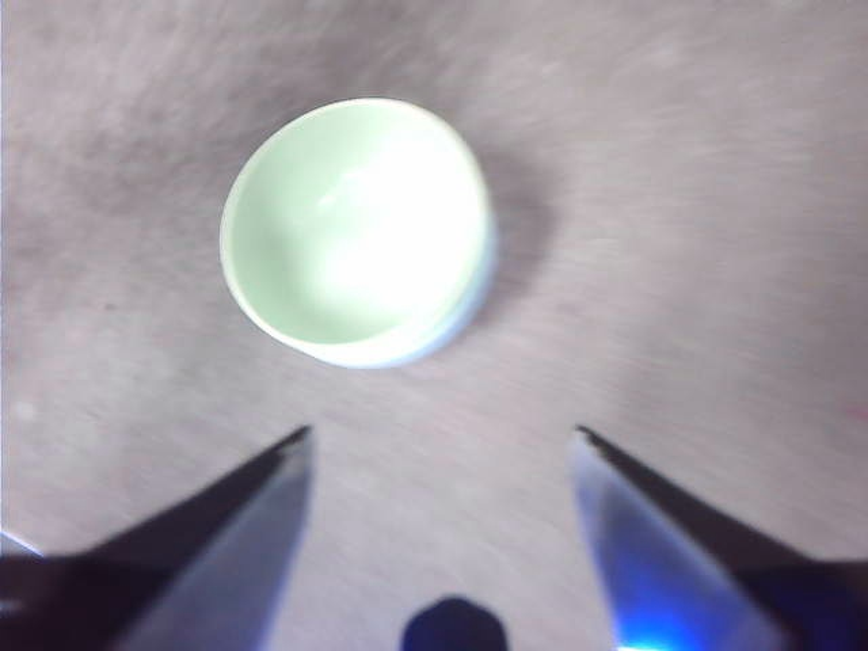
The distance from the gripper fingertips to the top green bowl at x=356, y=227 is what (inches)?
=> 11.2 in
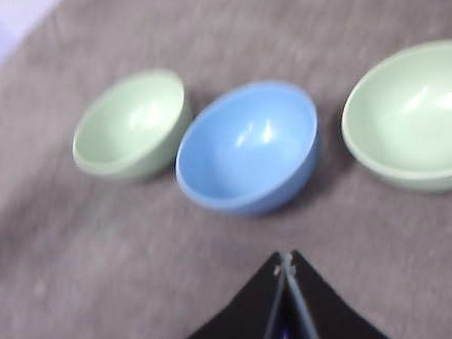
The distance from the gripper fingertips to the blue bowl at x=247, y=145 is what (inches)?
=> 13.9 in
